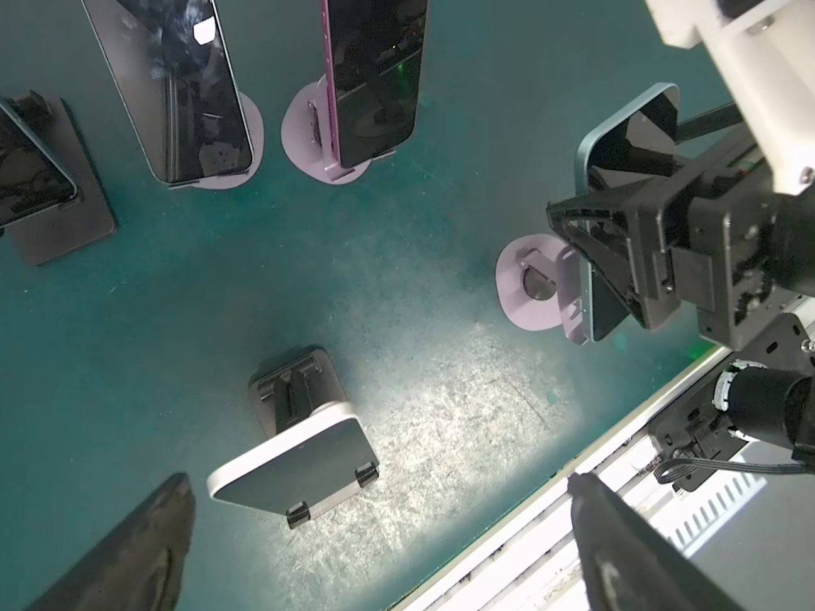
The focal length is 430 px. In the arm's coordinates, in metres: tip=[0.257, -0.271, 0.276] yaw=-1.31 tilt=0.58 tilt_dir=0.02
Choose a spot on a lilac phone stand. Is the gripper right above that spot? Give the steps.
Lilac phone stand: at (536, 264)
Where the gripper would land: (341, 405)
Error right in the picture: about 0.186 m
Error up in the picture: about 0.077 m
Picture right, in the arm's axes = (cos(yaw), sin(yaw)) = (cos(-1.31), sin(-1.31)) = (0.258, -0.966)
Picture up, in the arm's axes = (-sin(yaw), cos(yaw)) = (0.966, 0.258)
Move = error right * picture right + error up * picture up = 0.186 * (0.258, -0.966) + 0.077 * (0.966, 0.258) = (0.122, -0.160) m
Goal = tip + move = (0.257, -0.271) + (0.122, -0.160) = (0.379, -0.431) m
Length of the move = sqrt(0.122^2 + (-0.160)^2) = 0.201 m
Lined up (within 0.02 m)? 0.201 >= 0.02, so no
